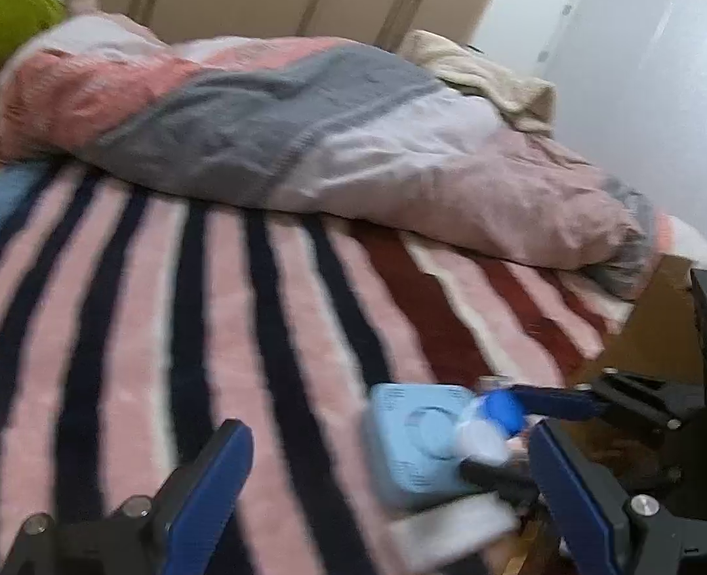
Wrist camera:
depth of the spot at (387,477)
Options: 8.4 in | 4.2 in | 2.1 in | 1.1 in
8.4 in
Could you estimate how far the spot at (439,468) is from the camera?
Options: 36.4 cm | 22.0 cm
22.0 cm
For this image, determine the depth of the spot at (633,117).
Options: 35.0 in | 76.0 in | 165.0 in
76.0 in
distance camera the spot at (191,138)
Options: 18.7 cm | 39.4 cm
39.4 cm
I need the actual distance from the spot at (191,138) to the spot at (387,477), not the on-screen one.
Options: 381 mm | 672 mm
381 mm
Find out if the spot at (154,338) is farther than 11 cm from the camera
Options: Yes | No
Yes
